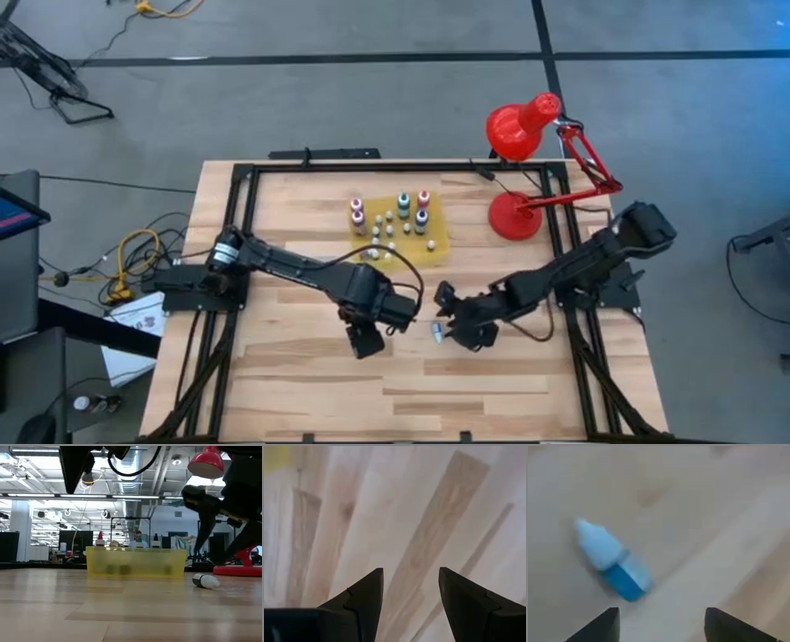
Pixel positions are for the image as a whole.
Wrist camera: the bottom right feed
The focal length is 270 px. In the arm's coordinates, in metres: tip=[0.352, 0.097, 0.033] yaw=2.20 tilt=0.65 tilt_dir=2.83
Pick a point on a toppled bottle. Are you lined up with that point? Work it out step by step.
Toppled bottle: pixel (613, 569)
Where the gripper would land, going straight down: (613, 605)
Offset right in the picture ≈ -0.006 m
Offset up in the picture ≈ 0.021 m
Picture right, in the arm's axes = (cos(yaw), sin(yaw)) = (cos(2.20), sin(2.20)) = (-0.589, 0.808)
Picture up, in the arm's axes = (-sin(yaw), cos(yaw)) = (-0.808, -0.589)
Move = offset right × picture right + offset up × picture up = -0.006 × (-0.589, 0.808) + 0.021 × (-0.808, -0.589) = (-0.013, -0.017) m
Goal = tip + move = (0.352, 0.097) + (-0.013, -0.017) = (0.339, 0.080) m
Distance to move = √((-0.013)² + (-0.017)²) = 0.021 m
Lined up (within 0.02 m)? 0.021 ≥ 0.02, so no
